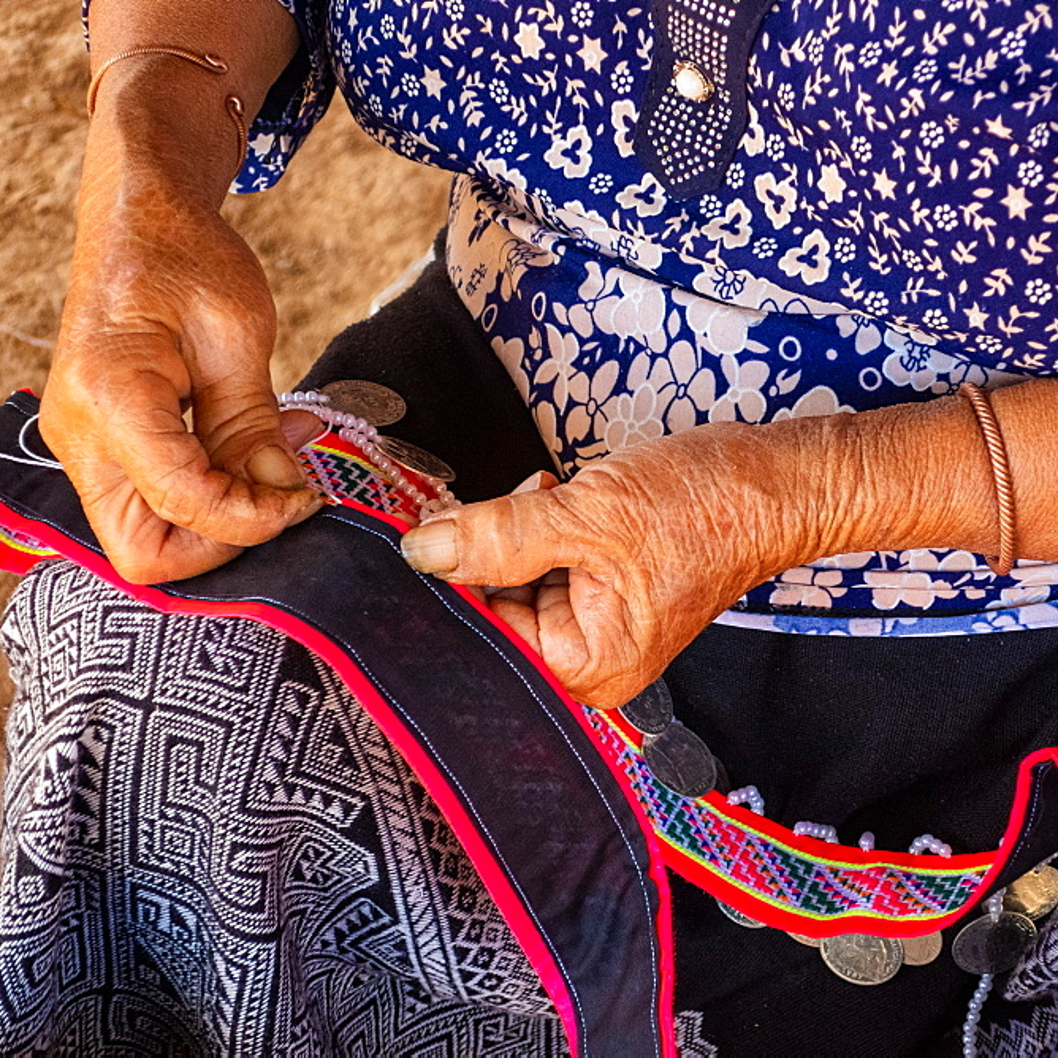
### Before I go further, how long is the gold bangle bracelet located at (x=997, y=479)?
approx. 6.0 cm

